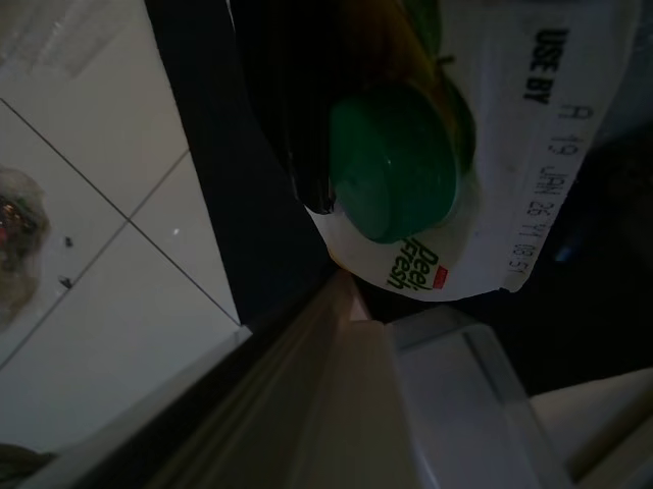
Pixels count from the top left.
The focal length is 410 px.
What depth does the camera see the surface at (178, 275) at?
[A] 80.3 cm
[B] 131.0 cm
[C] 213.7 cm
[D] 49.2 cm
[A] 80.3 cm
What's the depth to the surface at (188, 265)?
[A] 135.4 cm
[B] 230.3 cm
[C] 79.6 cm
[C] 79.6 cm
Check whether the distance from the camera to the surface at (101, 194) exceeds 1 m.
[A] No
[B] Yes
[A] No
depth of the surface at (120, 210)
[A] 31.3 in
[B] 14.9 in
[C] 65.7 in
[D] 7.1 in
[A] 31.3 in
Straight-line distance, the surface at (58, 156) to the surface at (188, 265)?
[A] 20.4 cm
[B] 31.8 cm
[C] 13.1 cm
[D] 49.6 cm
[B] 31.8 cm
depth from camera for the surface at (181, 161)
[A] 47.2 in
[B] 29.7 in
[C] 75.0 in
[B] 29.7 in
